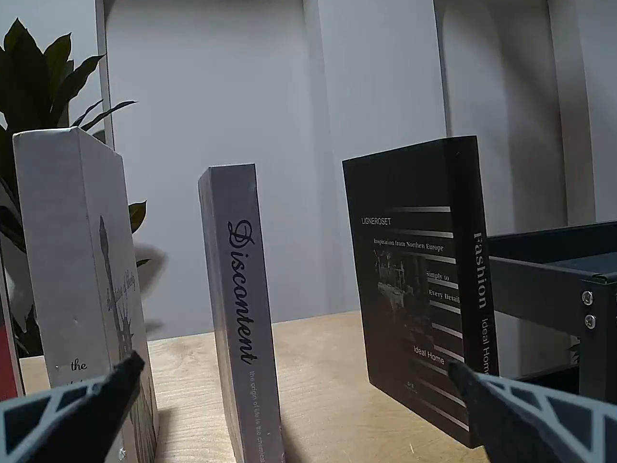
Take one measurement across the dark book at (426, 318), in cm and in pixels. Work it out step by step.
Real size ≈ 24.6 cm
Opposite edges: (409, 146), (438, 426)
Apparent size = √((438 − 409)² + (426 − 146)²) = 281 px
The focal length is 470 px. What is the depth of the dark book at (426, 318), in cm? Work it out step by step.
Depth = focal length × real size ÷ apparent size = 470 × 24.6 ÷ 281 = 41.1 cm
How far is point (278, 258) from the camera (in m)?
1.899
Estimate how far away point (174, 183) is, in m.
1.786
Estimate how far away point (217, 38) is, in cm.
178.7
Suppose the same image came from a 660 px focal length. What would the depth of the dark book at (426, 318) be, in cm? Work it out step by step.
Depth = focal length × real size ÷ apparent size = 660 × 24.6 ÷ 281 = 57.8 cm
